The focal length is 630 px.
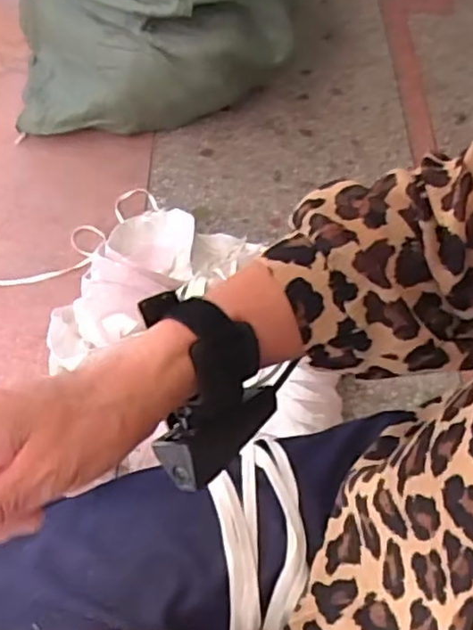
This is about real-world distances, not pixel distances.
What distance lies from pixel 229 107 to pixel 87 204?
390mm

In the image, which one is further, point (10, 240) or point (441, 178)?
point (10, 240)

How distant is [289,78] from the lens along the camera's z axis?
141.7 centimetres

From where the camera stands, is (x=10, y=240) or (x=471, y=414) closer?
(x=471, y=414)

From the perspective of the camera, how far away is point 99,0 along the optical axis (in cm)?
104.6

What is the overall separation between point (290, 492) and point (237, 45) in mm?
905

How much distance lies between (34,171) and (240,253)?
428 millimetres

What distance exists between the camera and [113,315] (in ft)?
2.93

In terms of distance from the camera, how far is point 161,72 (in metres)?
1.13

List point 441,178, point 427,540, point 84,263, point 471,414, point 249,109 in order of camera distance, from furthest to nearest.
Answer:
1. point 249,109
2. point 84,263
3. point 441,178
4. point 427,540
5. point 471,414

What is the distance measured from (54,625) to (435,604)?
0.815ft

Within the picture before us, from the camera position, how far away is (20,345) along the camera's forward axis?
981mm

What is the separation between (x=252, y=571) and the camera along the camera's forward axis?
1.363 feet

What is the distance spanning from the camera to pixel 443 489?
0.889ft

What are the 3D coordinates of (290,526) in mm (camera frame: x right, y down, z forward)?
(34, 138, 418)

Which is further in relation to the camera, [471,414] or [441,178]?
[441,178]

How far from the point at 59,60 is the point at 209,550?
3.426 ft

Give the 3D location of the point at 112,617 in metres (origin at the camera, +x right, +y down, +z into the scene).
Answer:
(-0.081, 0.195, 0.405)

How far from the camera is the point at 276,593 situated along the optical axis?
413mm

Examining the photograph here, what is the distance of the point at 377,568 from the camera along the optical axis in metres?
0.35

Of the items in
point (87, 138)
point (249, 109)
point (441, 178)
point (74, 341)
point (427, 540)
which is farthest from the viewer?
point (249, 109)

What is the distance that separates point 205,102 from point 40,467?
1.10m

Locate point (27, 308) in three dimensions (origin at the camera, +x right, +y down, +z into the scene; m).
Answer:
(-0.353, -0.011, 1.038)
